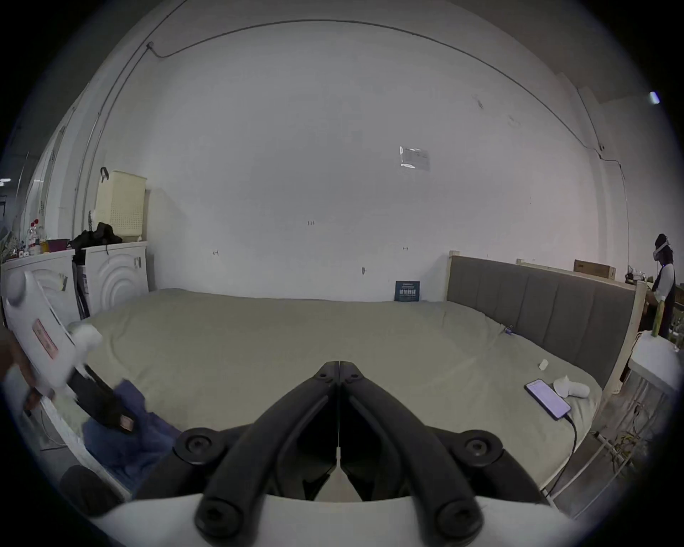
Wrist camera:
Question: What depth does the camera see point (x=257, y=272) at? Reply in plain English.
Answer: Point (x=257, y=272) lies at roughly 48.3in from the camera.

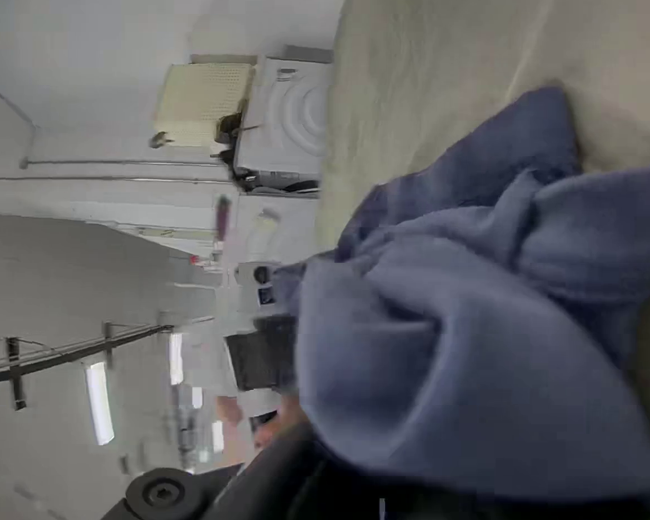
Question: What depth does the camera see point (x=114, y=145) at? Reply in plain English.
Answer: Point (x=114, y=145) lies at roughly 80.7in from the camera.

